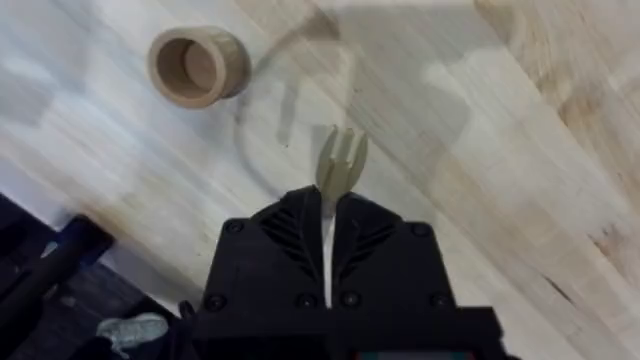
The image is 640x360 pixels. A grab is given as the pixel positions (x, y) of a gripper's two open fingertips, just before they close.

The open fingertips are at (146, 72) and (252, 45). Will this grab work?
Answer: Yes

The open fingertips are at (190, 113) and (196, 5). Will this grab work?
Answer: Yes

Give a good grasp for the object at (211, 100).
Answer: [[177, 13], [224, 110]]

